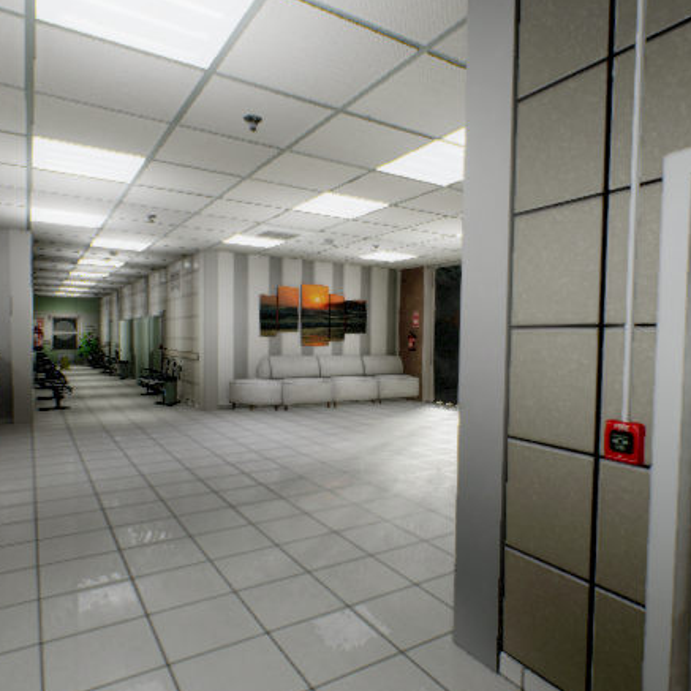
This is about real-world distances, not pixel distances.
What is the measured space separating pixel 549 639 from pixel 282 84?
3.62 meters

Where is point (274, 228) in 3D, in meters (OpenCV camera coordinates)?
(-1.11, -1.83, 8.05)

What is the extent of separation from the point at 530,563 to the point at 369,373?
33.2ft

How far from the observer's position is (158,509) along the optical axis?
4.48 meters

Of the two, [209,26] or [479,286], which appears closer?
[479,286]

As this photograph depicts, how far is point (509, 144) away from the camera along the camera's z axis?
2.26 m

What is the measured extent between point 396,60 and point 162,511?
3968 millimetres

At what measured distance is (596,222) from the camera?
6.34ft

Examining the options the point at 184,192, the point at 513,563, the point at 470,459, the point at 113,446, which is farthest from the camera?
the point at 113,446

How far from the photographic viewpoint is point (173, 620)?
8.95 ft

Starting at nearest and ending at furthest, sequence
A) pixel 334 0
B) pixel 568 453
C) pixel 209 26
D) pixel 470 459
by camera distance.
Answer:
pixel 568 453 < pixel 470 459 < pixel 334 0 < pixel 209 26

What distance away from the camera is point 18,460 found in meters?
6.19

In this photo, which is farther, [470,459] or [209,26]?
[209,26]

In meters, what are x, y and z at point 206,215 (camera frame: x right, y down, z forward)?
(-2.01, -1.87, 7.48)

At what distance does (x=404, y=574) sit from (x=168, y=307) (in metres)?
11.4

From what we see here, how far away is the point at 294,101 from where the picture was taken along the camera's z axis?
3.82 m

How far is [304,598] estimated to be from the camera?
2.97 m

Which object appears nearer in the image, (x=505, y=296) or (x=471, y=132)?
(x=505, y=296)

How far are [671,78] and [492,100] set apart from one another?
2.60 ft

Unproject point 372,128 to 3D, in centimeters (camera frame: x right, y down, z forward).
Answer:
(23, -180, 427)

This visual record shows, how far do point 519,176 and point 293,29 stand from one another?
163cm

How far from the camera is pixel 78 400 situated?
464 inches

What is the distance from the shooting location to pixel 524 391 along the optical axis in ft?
7.26
